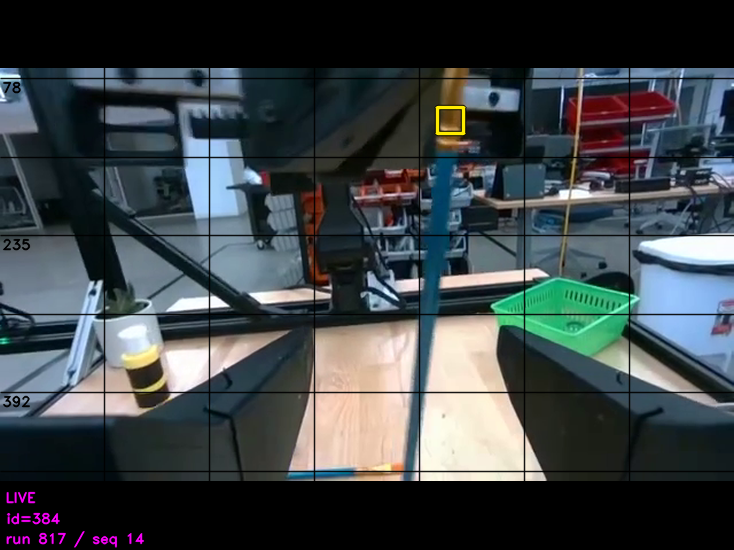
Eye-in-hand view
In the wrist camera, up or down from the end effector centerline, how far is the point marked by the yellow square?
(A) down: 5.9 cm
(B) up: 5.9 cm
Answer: (B) up: 5.9 cm
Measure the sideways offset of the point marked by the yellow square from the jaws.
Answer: right: 0.8 cm
